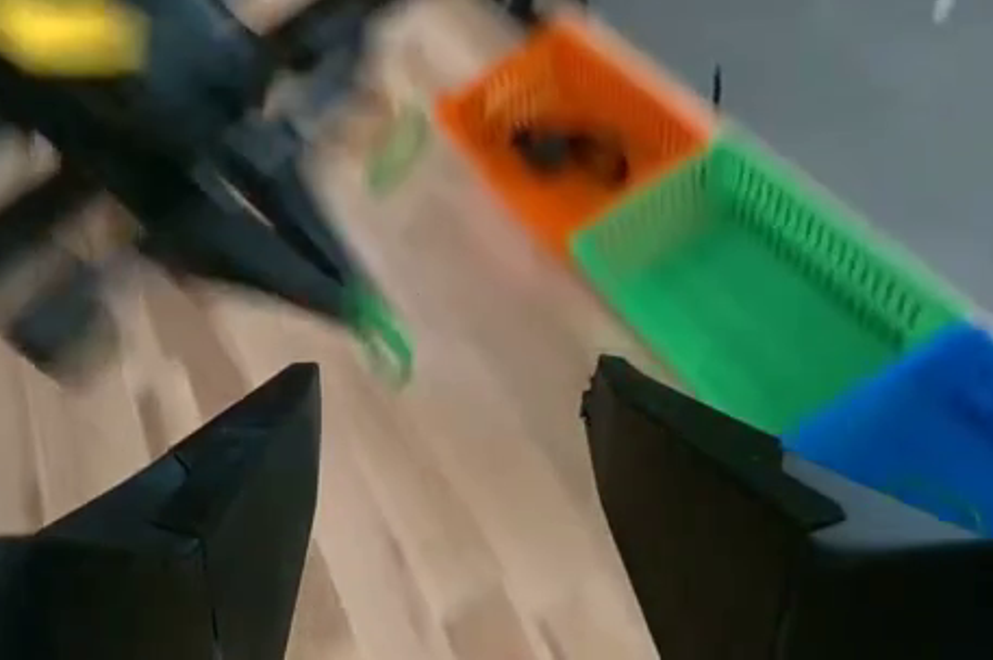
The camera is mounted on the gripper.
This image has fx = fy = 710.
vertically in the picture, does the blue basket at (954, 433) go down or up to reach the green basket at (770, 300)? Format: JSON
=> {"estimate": "up"}
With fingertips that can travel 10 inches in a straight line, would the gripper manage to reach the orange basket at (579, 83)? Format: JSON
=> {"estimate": false}
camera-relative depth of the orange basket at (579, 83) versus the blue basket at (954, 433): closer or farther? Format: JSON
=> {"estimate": "farther"}
